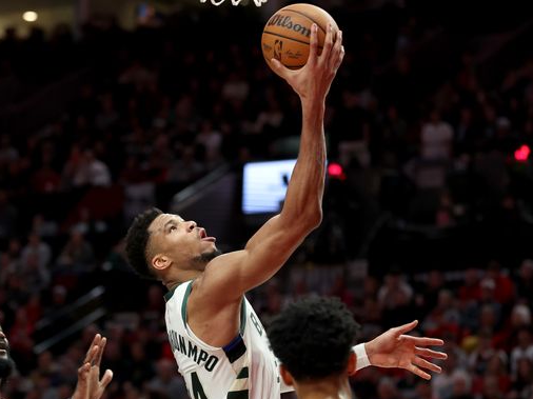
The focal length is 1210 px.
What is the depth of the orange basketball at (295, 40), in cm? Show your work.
Opposite edges: (316, 5), (282, 64)
Real size: about 28.9 cm
Size in the image = sqrt((316 - 282)^2 + (64 - 5)^2) = 68 px
Depth = focal length * real size / size in the image = 1210 * 28.9 / 68 = 514.2 cm
